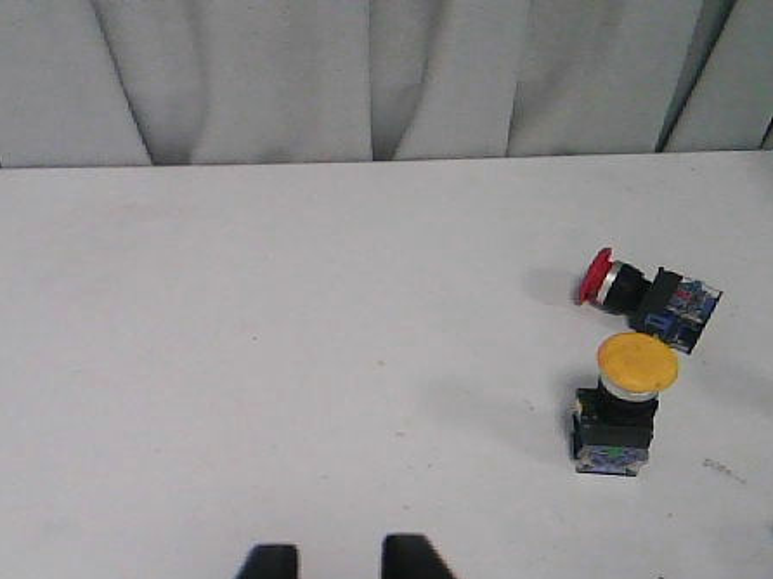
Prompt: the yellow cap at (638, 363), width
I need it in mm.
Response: It measures about 37 mm.

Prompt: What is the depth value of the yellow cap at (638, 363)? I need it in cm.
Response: Around 40.5 cm.

